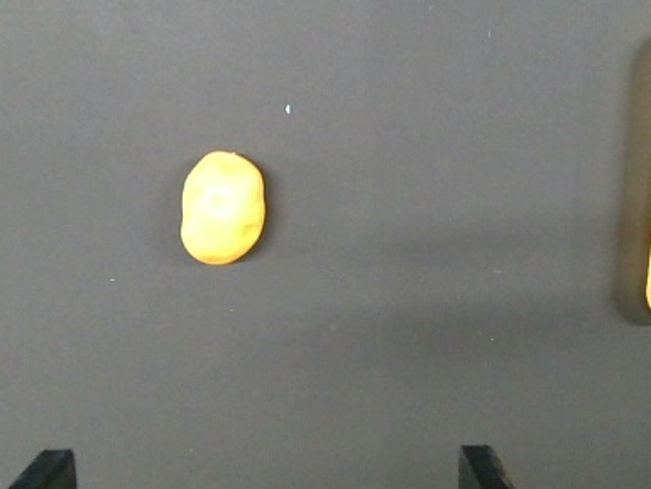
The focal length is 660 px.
Estimate the distance that separates pixel column 386, row 452 and the potato seen at column 222, row 207. Use millimeters.
Answer: 294
I'd like to know which is nearer the camera: the potato seen at column 222, row 207 or pixel column 386, row 452.
Answer: potato seen at column 222, row 207
I want to know how far pixel column 398, row 65 is from the camera. Use millimeters.
Answer: 549
What's the range from the camera to pixel column 180, row 5 in millimeters?
Answer: 532
How far away does pixel column 107, row 332 sit from the point where this was shot in millimeters?
Answer: 599
what's the real distance pixel column 107, row 332 to pixel column 398, row 65
Use millimeters.
Answer: 353
I'd like the distance from the camera to pixel column 279, row 393. Use millimeters.
Answer: 619
